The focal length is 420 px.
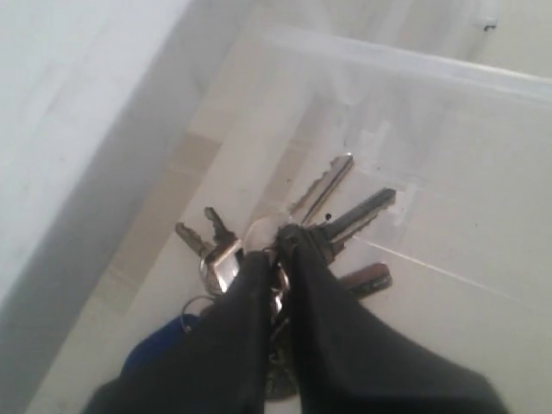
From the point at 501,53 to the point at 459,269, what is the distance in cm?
15.5

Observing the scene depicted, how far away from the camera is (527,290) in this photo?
0.242 metres

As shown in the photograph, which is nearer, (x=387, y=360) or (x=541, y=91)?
(x=387, y=360)

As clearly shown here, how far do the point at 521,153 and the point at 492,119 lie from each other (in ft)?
0.097

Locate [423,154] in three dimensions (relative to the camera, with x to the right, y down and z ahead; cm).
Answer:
(10.2, -2.3, 29.1)

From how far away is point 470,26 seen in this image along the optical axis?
315 mm

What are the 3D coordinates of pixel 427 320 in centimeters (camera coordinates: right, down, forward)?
(9.1, 7.9, 25.5)

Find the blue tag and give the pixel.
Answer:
(159, 344)

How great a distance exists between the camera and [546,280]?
0.239 m

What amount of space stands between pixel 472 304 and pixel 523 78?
154 millimetres

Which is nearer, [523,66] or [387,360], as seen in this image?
[387,360]

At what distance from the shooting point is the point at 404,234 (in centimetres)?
27.8

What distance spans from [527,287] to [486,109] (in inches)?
4.65

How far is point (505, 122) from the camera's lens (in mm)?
279

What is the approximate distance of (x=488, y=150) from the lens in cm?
27.7

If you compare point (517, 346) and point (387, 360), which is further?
point (517, 346)

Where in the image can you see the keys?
(323, 187)

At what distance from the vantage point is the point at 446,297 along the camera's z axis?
25.6cm

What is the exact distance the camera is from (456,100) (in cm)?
29.7
